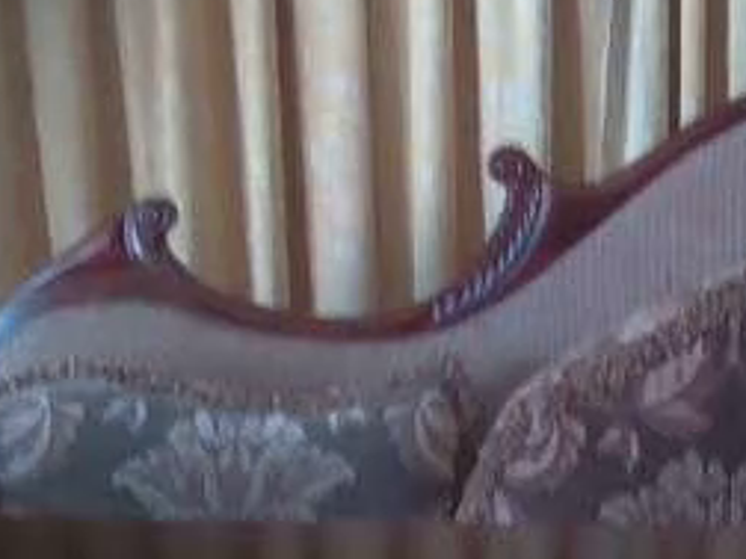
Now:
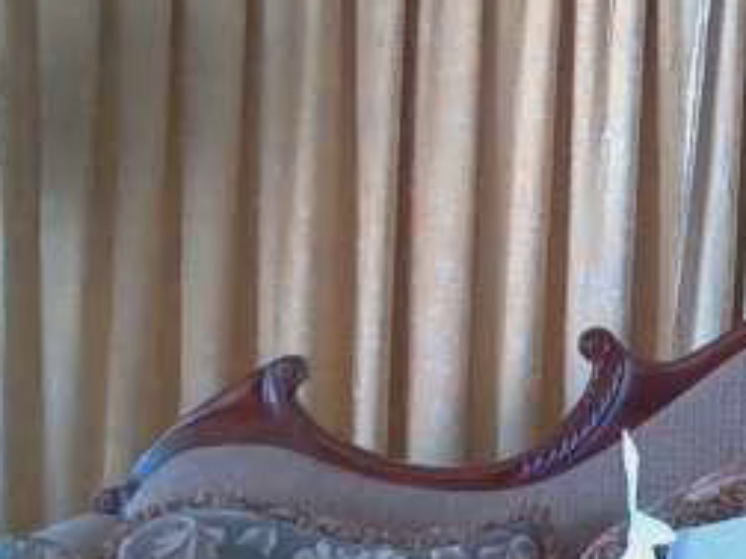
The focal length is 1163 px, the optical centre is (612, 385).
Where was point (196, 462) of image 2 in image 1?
[53, 328]
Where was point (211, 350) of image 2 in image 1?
[79, 193]
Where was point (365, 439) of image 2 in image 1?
[263, 288]
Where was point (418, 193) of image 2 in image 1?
[299, 0]
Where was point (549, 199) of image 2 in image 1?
[451, 0]
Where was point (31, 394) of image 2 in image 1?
out of view
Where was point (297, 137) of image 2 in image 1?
out of view
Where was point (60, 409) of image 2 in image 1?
out of view
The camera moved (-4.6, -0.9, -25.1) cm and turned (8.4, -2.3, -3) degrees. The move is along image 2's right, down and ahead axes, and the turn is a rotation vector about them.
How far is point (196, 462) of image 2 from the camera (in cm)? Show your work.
In image 1: (53, 328)
Lens distortion: small
Corrected for the turn = (53, 328) rotated by (-8.4, 2.3, 3) degrees = (108, 471)
Disparity in x = 108 - 196 = -88 px
Pixels from centre = 108 - 612 = -504 px
Depth = (focal length × move right - pixels from centre × move ahead) / disparity = (1163 × (-4.6) - (-504) × (-25.1)) / (-88) = (-5349.8 - 12650.4) / (-88) = -18000.2 / (-88) = 204.5 cm
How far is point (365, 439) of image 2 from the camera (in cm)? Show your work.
In image 1: (263, 288)
Lens distortion: small
Corrected for the turn = (263, 288) rotated by (-8.4, 2.3, 3) degrees = (315, 442)
Disparity in x = 315 - 365 = -50 px
Pixels from centre = 315 - 612 = -297 px
Depth = (focal length × move right - pixels from centre × move ahead) / disparity = (1163 × (-4.6) - (-297) × (-25.1)) / (-50) = (-5349.8 - 7454.7) / (-50) = -12804.5 / (-50) = 256.1 cm
